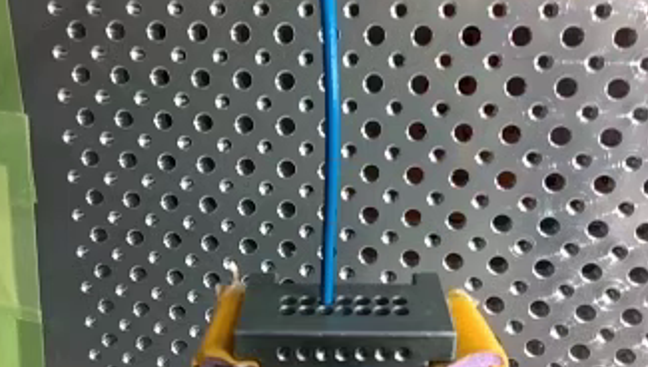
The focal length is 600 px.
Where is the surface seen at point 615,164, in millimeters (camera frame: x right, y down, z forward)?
(124, -8, 255)

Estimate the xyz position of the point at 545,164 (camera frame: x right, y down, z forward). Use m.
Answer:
(0.096, -0.008, 0.260)

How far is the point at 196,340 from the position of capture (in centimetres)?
31.6

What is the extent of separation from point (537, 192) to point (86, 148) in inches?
8.51

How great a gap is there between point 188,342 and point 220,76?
141mm

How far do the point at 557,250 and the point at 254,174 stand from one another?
0.144m

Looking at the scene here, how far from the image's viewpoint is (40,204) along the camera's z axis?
31.5 centimetres

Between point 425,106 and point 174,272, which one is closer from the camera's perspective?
point 425,106

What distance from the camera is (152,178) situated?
0.990 ft

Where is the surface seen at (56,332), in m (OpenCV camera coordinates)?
(-0.148, 0.083, 0.333)

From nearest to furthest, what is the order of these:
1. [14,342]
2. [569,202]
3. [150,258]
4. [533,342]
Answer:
[569,202] → [533,342] → [150,258] → [14,342]

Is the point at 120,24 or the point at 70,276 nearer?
the point at 120,24

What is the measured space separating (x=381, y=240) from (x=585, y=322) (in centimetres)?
10.1

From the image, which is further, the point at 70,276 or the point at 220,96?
the point at 70,276

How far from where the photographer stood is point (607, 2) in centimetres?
24.2

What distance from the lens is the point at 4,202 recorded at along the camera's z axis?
1.048 ft

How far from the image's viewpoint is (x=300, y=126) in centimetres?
27.8

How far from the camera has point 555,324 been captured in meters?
0.276

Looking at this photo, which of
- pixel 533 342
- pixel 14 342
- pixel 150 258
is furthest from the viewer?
pixel 14 342

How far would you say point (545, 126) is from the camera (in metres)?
0.257

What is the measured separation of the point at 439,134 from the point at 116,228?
0.169m

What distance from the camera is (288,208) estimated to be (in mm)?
292

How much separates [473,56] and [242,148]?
112 mm
